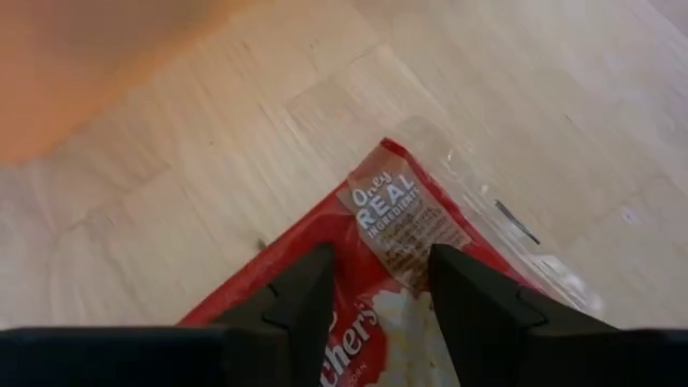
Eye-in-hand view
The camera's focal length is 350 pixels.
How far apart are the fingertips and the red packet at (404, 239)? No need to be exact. approximately 1 centimetre
